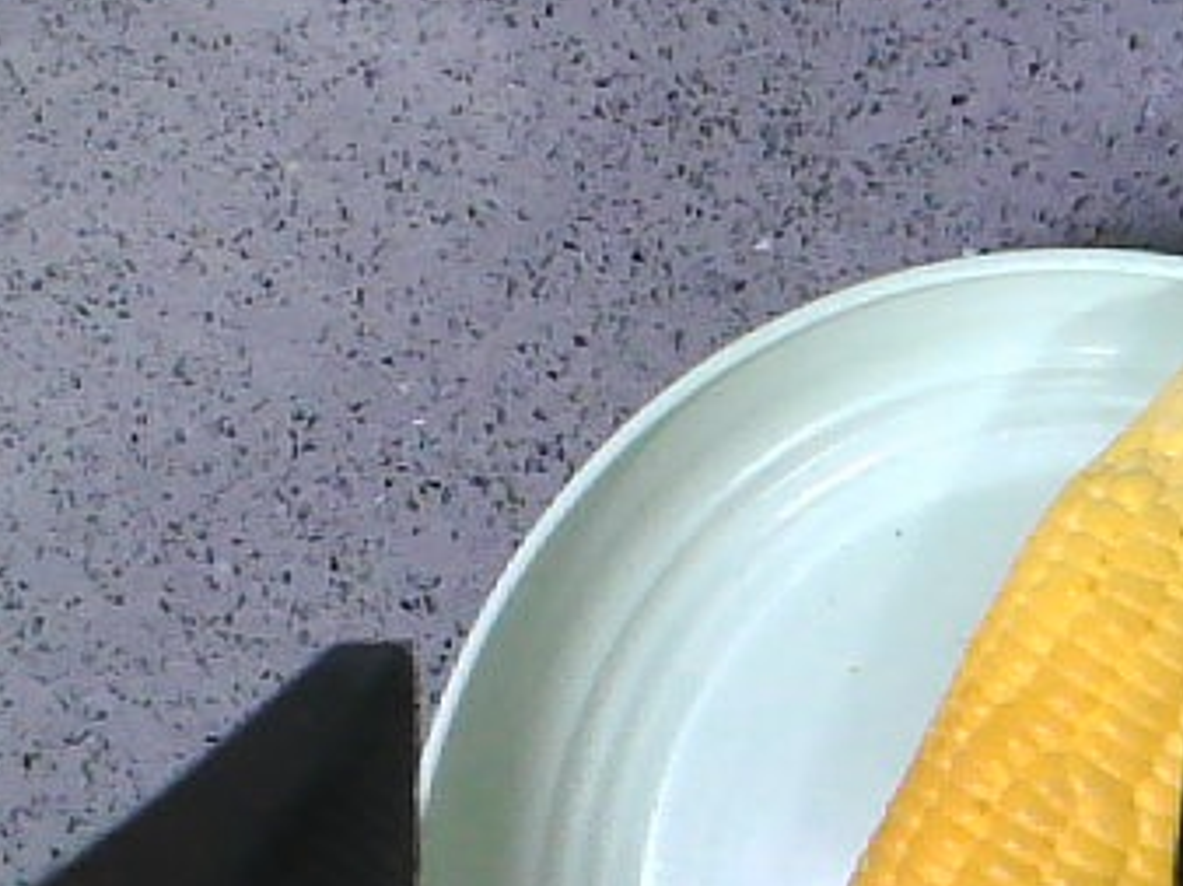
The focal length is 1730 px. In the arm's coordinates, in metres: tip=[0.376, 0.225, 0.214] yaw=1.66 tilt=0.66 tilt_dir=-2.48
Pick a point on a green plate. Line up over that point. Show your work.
Green plate: pixel (708, 660)
Where the gripper would land: (1096, 736)
Gap right in the image ≈ -0.067 m
Gap up in the image ≈ 0.008 m
Image right, in the arm's axes = (cos(yaw), sin(yaw)) = (cos(1.66), sin(1.66)) = (-0.089, 0.996)
Image up, in the arm's axes = (-sin(yaw), cos(yaw)) = (-0.996, -0.089)
Move = gap right × image right + gap up × image up = -0.067 × (-0.089, 0.996) + 0.008 × (-0.996, -0.089) = (-0.002, -0.067) m
New position = tip + move = (0.376, 0.225) + (-0.002, -0.067) = (0.374, 0.158) m
Length of the move = √((-0.002)² + (-0.067)²) = 0.067 m
Already lined up (within 0.02 m)? 0.067 ≥ 0.02, so no
